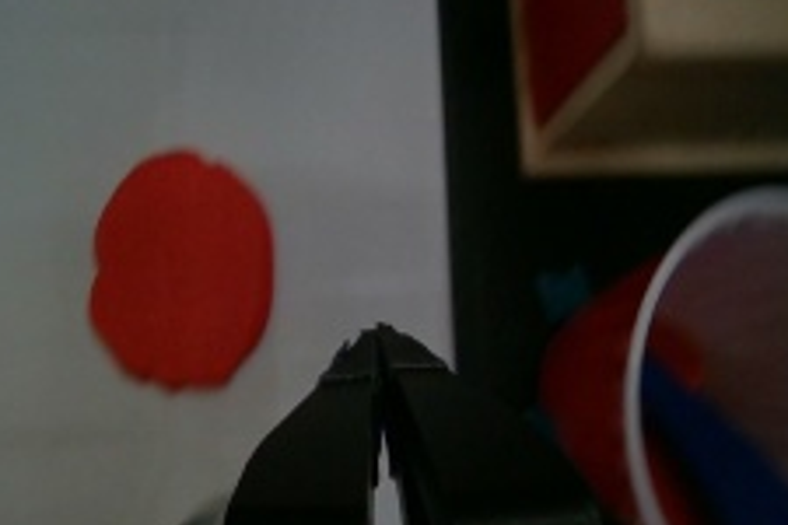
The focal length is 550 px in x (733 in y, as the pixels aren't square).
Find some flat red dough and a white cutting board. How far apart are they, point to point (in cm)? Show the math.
Flat red dough: pixel (183, 271), depth: about 24.7 cm
White cutting board: pixel (43, 54), depth: about 25.8 cm
Gap in the image plane: about 10.5 cm
Depth gap = 25.8 - 24.7 = 1.1 cm
Total distance = sqrt(gap in the image plane^2 + depth gap^2) = sqrt(10.5^2 + 1.1^2) = 10.6 cm
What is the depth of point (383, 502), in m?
0.252
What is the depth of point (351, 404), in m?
0.102
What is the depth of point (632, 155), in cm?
27.1
